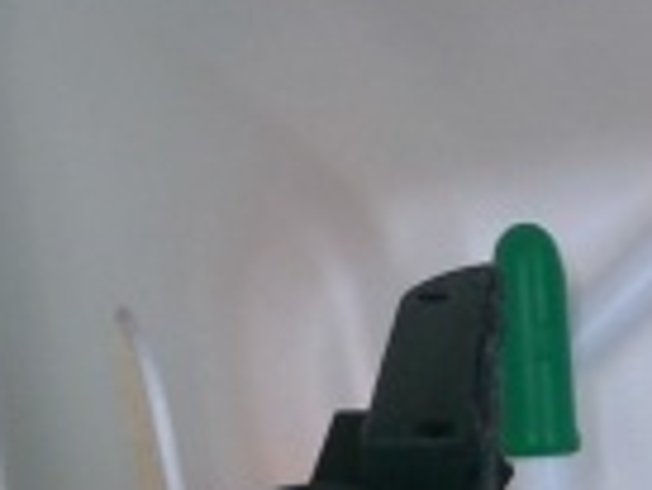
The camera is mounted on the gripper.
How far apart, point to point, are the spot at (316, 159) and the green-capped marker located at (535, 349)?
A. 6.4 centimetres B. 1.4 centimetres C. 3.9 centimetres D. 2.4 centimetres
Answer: A.
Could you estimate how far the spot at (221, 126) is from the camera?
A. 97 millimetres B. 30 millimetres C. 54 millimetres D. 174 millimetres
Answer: D.
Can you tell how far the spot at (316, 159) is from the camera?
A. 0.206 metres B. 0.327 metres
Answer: A.
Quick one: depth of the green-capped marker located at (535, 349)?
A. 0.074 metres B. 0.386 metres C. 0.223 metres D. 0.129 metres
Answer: C.
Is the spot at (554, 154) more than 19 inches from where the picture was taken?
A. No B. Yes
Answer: A.
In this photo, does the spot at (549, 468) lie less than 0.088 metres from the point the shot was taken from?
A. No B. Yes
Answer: A.
